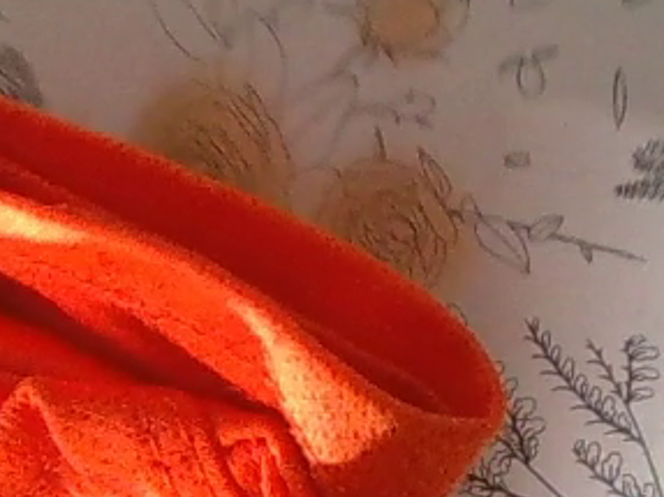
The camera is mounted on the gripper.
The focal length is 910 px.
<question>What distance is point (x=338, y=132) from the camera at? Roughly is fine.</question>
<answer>167 mm</answer>
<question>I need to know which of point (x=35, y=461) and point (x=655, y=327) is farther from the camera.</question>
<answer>point (x=655, y=327)</answer>
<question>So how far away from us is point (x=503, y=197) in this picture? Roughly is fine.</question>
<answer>154 mm</answer>
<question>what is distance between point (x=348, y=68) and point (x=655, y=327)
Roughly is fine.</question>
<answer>69 mm</answer>
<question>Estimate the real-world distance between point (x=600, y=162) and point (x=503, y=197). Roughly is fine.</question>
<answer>17 mm</answer>
